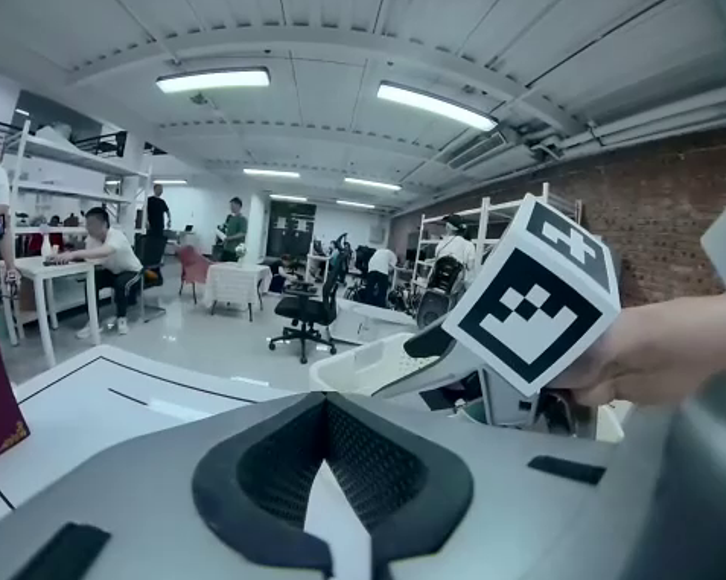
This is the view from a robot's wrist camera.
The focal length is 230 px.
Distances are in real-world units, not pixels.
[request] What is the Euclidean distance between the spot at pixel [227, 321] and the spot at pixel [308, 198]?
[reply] roughly 124.8 inches
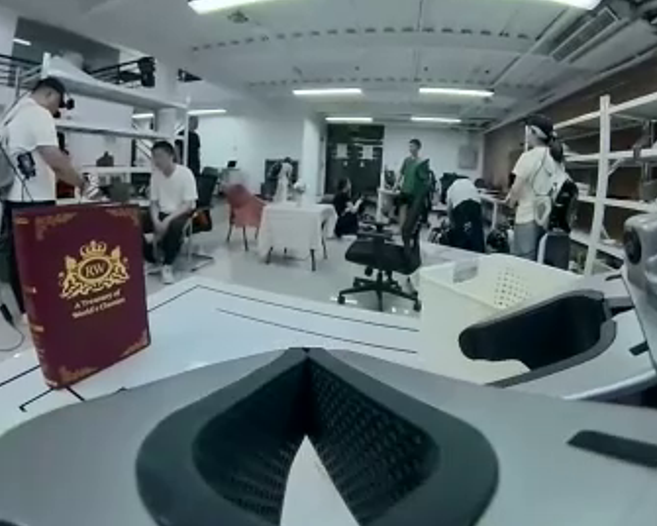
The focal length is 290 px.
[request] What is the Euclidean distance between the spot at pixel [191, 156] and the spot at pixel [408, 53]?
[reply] roughly 133.9 inches
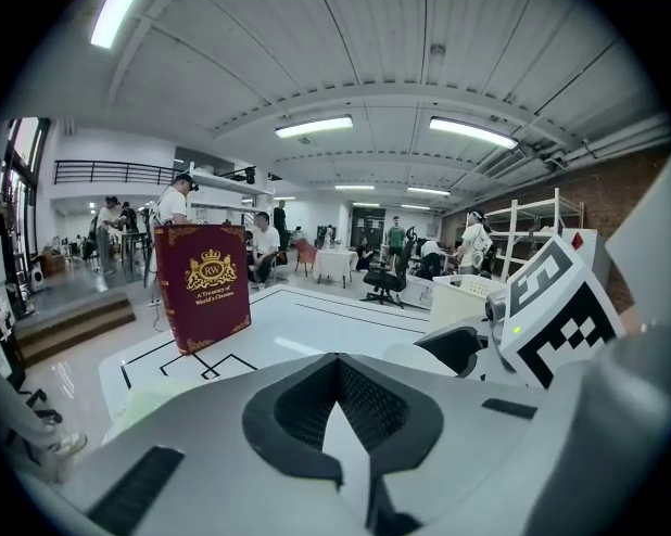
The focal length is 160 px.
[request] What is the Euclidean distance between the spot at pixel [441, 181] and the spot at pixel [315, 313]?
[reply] roughly 203.7 inches
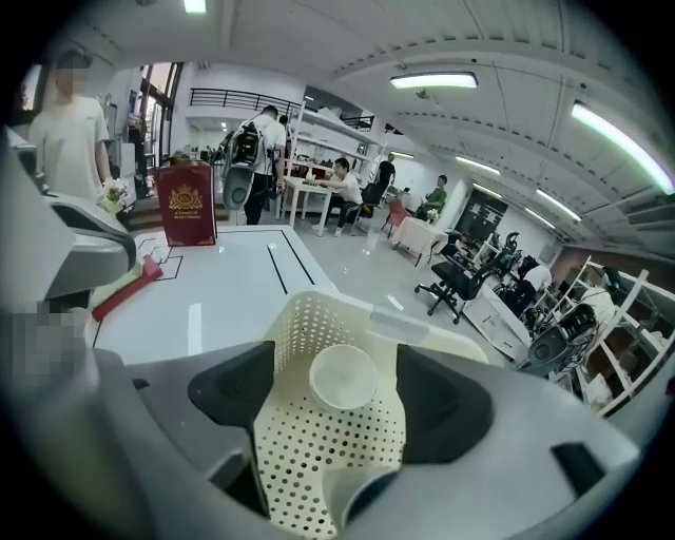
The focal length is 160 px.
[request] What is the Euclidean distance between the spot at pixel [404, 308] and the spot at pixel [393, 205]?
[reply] roughly 90.1 inches
